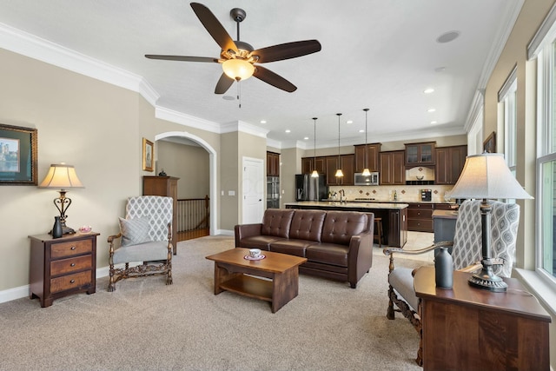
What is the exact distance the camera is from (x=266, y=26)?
2752 mm

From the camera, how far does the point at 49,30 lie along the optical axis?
2.88 meters

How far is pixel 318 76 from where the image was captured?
13.1 ft

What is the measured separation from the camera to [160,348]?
2072mm

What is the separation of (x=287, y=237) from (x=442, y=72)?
11.2 ft

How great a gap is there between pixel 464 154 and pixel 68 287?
8.72m

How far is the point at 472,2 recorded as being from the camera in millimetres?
2396

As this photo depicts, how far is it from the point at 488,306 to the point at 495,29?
3014mm

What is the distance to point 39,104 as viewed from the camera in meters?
3.13

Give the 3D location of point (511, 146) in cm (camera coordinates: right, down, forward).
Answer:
(273, -46, 309)

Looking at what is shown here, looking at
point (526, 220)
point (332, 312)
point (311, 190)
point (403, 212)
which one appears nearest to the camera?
point (526, 220)

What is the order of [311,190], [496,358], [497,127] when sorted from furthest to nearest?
1. [311,190]
2. [497,127]
3. [496,358]

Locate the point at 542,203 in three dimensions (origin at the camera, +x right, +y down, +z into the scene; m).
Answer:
(2.03, 0.14, 2.02)

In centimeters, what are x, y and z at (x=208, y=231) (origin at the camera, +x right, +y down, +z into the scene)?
(-203, 133, 765)

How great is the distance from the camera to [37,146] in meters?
3.11

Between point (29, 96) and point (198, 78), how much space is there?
2.02 metres

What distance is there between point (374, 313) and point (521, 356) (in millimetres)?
1548

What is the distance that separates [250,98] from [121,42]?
2.30 m

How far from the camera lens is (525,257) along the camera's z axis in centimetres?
213

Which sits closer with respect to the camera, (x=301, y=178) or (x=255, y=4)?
(x=255, y=4)

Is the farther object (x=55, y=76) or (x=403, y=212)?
(x=403, y=212)

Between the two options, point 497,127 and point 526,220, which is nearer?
point 526,220

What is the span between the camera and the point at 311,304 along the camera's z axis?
2.85m
